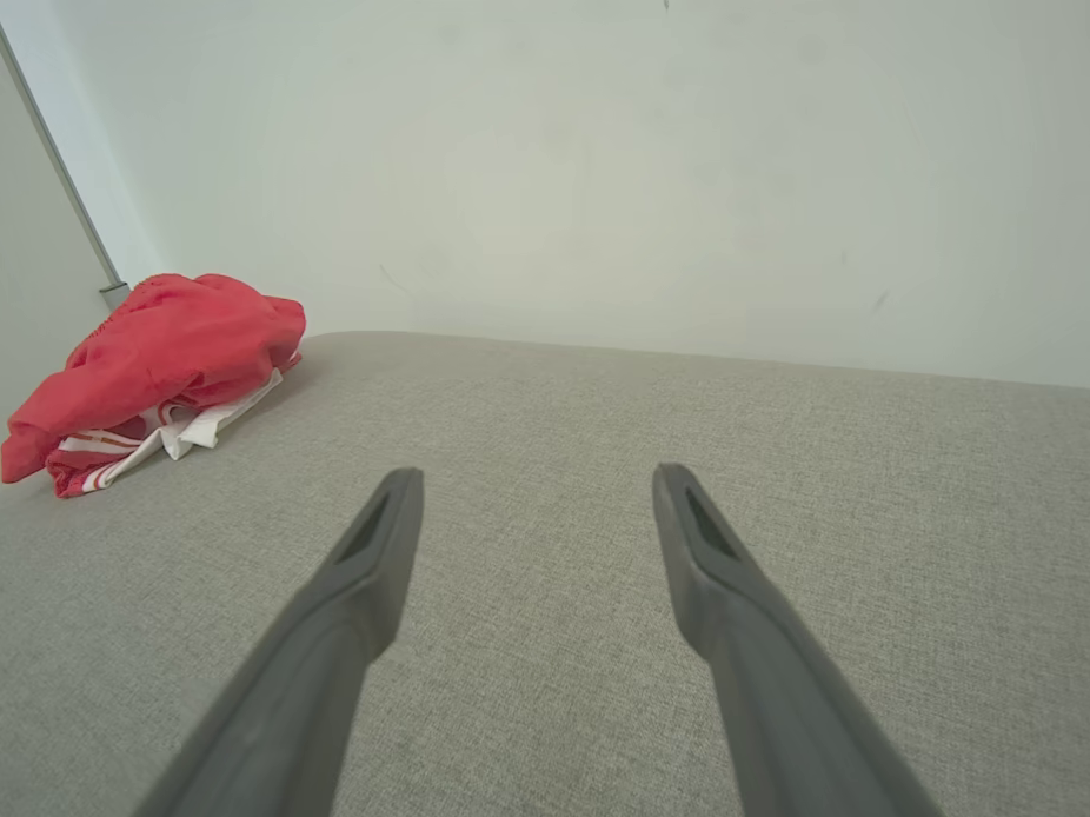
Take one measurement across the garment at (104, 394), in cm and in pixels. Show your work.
True size ≈ 21.0 cm
Edges: (1, 458), (265, 295)
Apparent size = √((265 − 1)² + (458 − 295)²) = 310 px
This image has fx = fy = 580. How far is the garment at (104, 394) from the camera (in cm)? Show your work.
Distance = focal length × true size / apparent size = 580 × 21.0 / 310 = 39.3 cm
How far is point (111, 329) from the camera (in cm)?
41.4
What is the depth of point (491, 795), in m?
0.180
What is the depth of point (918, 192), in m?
0.454
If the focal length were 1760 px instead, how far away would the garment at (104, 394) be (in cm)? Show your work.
Distance = focal length × true size / apparent size = 1760 × 21.0 / 310 = 119.2 cm
